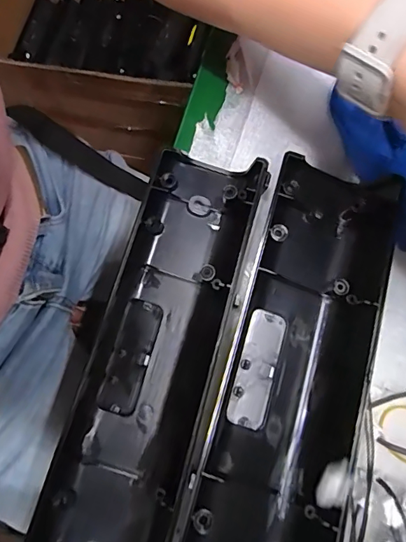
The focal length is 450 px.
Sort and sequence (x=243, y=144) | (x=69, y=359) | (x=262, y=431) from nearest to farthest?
(x=262, y=431) → (x=243, y=144) → (x=69, y=359)

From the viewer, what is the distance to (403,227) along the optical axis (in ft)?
0.918

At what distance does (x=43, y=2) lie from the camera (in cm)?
113.0

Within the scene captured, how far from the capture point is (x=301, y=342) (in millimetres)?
271

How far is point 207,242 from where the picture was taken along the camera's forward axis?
0.937 ft

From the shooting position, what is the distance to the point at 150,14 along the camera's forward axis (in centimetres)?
102.0

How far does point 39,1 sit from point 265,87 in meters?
1.144

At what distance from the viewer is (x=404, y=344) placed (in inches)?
11.04

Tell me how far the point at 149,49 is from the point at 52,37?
0.302m

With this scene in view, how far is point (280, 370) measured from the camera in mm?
269

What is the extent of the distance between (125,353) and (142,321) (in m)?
0.020

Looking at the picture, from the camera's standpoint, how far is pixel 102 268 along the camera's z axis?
0.508 metres

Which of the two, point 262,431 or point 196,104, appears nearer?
point 262,431

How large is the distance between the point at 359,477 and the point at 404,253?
4.96 inches

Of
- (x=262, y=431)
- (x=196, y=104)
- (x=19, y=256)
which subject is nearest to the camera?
(x=262, y=431)

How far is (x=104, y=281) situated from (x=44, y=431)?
0.156 metres

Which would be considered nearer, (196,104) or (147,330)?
(147,330)

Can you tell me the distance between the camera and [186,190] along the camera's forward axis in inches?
11.29

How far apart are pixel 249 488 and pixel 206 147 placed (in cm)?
19.8

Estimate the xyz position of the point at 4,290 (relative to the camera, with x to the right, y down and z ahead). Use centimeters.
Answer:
(-16.5, 1.4, 37.9)

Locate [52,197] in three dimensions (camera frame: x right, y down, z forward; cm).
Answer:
(-15.0, -7.5, 44.0)

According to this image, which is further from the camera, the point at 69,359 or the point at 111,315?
the point at 69,359

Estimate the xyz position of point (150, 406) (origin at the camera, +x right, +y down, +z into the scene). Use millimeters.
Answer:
(-29, 71, 265)
